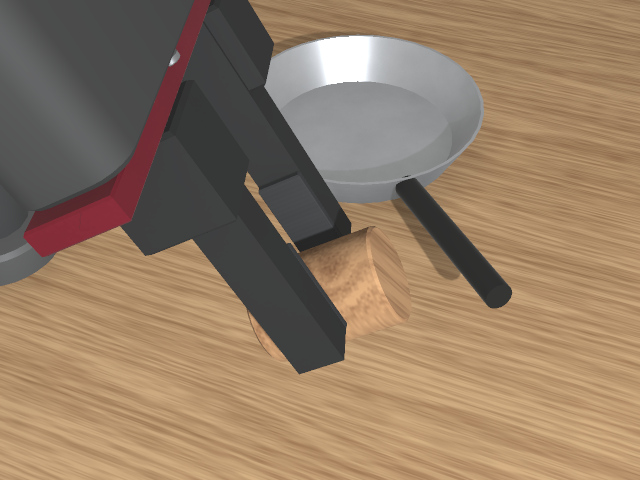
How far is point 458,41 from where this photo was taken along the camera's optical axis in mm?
1008

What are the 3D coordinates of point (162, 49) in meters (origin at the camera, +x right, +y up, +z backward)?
(-0.031, 0.037, -0.172)

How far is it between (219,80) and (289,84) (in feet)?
2.352

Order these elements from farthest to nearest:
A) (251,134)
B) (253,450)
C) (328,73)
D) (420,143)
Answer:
1. (328,73)
2. (420,143)
3. (253,450)
4. (251,134)

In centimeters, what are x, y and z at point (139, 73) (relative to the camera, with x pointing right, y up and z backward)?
(-3.3, 3.0, -16.0)

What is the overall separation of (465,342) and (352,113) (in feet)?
1.012

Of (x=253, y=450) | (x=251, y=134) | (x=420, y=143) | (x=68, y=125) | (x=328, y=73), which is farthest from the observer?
(x=328, y=73)

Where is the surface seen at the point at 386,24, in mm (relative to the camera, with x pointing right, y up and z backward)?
(78, 254, -1037)

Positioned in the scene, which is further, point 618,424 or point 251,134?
point 618,424

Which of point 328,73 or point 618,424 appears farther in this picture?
point 328,73

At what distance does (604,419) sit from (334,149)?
1.213 ft

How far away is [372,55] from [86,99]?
825 mm

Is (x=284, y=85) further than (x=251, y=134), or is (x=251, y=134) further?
(x=284, y=85)

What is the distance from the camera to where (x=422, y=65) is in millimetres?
925

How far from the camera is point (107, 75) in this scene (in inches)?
5.90

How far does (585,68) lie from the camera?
0.965 m

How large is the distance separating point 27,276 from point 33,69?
662 millimetres

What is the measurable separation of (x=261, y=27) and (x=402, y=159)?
0.633m

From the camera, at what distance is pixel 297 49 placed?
0.927m

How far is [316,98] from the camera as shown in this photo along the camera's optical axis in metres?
0.931

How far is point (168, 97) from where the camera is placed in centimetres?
17.4

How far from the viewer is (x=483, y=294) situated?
2.143 feet

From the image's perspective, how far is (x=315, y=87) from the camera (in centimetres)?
94.4
